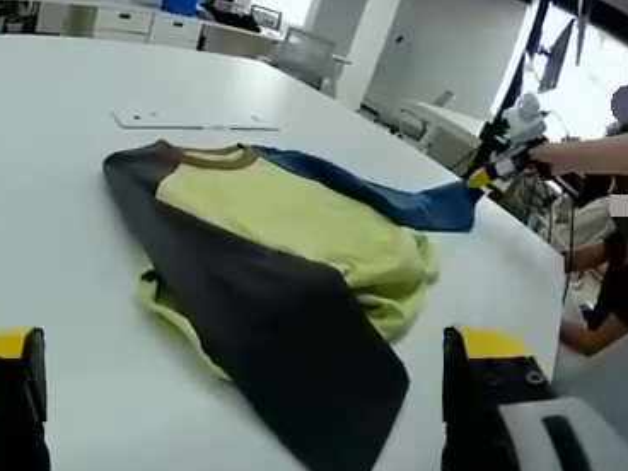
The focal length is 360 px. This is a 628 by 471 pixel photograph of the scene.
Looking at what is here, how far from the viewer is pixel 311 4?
451.8cm

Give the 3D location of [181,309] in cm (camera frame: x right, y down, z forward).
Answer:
(-8.0, 4.8, 21.1)

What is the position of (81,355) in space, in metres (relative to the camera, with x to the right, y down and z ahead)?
(-0.124, 0.073, 0.162)

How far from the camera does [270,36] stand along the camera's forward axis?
2.65 m

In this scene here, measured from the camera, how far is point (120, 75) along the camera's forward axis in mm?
547

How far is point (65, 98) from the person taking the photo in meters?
0.39

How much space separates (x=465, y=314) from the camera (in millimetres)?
358

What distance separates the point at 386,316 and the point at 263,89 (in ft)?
2.31

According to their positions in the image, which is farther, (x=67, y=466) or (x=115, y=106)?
(x=115, y=106)

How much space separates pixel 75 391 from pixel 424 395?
231 millimetres

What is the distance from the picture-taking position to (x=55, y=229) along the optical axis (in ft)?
0.72

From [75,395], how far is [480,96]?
520.0 cm

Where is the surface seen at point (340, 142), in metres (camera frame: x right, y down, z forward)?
(0.054, -0.177, 0.678)

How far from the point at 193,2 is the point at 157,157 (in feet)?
7.93

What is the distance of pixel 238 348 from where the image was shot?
0.20 m

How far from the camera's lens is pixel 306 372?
0.678 ft

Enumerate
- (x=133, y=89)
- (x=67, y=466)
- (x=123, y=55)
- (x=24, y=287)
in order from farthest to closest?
(x=123, y=55) → (x=133, y=89) → (x=24, y=287) → (x=67, y=466)

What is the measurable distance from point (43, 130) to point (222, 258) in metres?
0.28

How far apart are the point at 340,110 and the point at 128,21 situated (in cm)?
176.8

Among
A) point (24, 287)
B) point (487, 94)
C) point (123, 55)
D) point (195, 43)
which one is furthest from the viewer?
point (487, 94)

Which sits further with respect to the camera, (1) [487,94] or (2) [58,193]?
(1) [487,94]

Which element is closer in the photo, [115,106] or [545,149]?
[115,106]

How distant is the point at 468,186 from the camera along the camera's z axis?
1.944ft
